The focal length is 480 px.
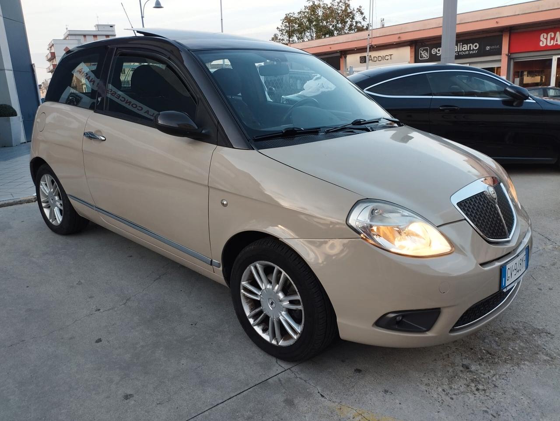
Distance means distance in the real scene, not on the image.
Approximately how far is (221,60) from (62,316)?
2007 mm

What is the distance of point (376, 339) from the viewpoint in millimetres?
2312

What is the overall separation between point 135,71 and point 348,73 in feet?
101

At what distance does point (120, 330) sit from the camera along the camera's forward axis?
9.89ft

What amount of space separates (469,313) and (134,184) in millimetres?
2274

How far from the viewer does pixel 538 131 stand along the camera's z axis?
6.52 metres

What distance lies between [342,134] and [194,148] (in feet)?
3.01

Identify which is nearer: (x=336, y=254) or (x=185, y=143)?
(x=336, y=254)

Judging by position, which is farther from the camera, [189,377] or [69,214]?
[69,214]

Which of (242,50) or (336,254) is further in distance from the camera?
(242,50)

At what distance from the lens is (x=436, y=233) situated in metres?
2.22

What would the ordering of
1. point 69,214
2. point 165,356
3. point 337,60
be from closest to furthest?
point 165,356 → point 69,214 → point 337,60

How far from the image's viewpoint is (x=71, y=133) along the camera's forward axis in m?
3.93

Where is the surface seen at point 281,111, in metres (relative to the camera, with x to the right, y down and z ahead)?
(0.01, -0.63, 3.03)

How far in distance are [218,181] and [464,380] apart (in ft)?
5.55

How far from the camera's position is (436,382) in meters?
2.45

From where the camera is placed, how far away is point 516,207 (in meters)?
2.84

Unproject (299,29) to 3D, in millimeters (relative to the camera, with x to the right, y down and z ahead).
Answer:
(1972, -18765, 49406)

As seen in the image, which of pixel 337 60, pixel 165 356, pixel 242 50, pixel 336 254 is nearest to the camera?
pixel 336 254

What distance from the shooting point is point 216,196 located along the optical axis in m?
2.73

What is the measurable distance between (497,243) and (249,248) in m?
1.29

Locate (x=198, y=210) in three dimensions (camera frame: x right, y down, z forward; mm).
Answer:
(-488, 3, 2865)

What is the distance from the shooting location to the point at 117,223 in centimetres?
368
